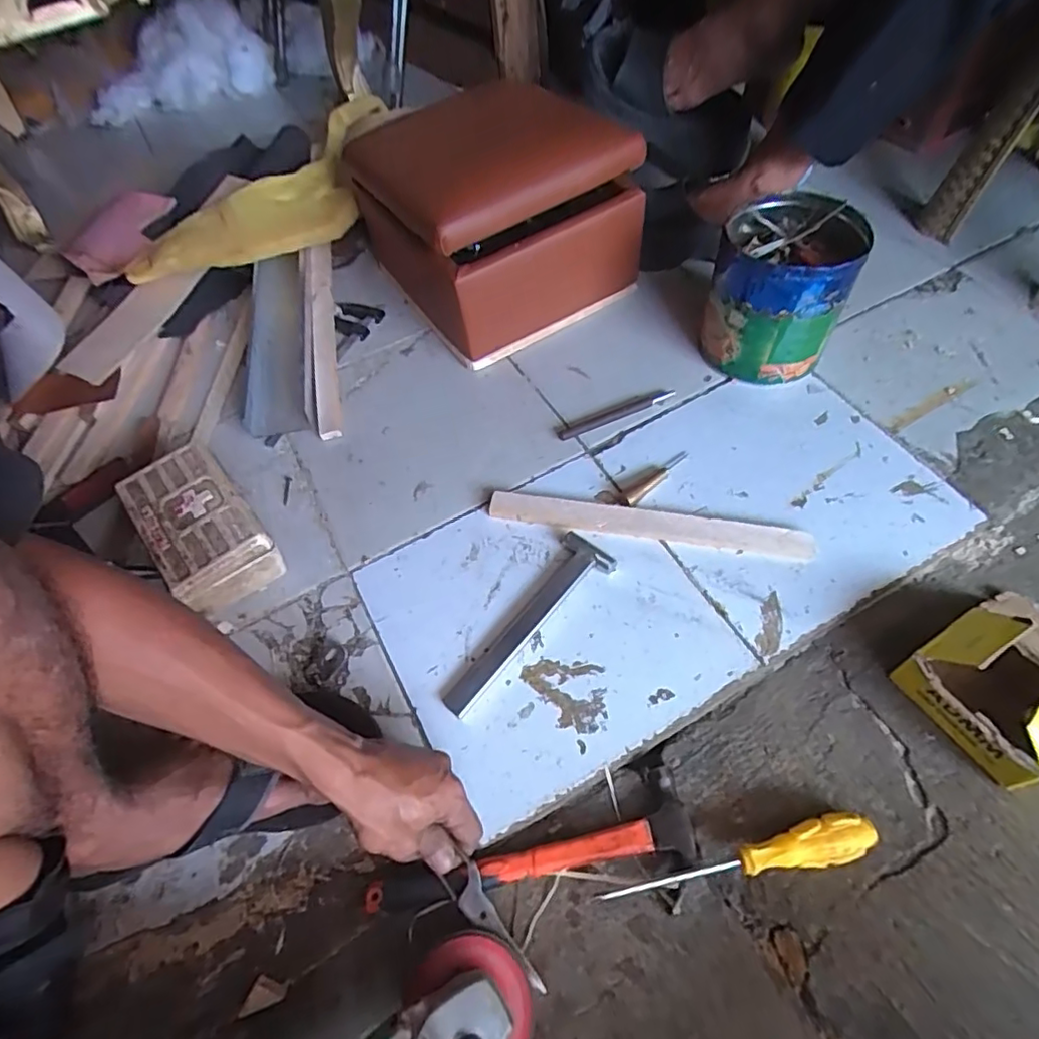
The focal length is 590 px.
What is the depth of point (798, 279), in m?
0.629
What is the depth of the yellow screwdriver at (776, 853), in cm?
45.4
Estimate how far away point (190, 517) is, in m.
0.573
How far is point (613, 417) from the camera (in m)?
0.704
